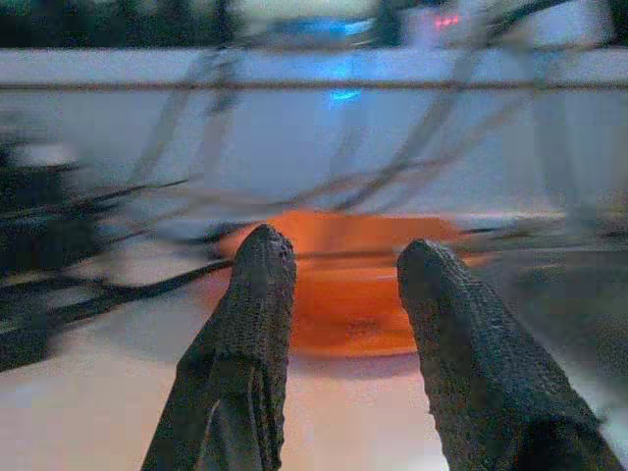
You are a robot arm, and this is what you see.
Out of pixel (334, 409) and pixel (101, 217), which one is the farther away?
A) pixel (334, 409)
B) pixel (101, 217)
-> B
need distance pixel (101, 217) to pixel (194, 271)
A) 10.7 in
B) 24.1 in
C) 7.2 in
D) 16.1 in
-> C
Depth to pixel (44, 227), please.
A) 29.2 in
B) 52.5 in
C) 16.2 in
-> C
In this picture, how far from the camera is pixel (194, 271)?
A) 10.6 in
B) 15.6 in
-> B
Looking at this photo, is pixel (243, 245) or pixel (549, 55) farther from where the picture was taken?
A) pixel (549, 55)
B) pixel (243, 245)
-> A
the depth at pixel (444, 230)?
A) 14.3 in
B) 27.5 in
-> A
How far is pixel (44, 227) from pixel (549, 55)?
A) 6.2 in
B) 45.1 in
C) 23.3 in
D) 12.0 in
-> C
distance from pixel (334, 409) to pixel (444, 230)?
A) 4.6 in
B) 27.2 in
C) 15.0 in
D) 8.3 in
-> D
